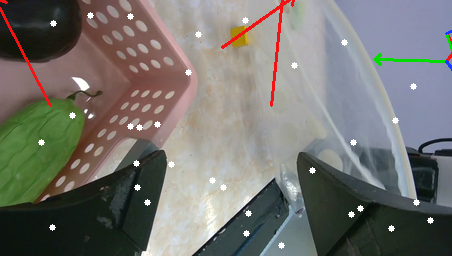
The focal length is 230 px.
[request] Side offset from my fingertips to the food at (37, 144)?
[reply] 11.6 centimetres to the left
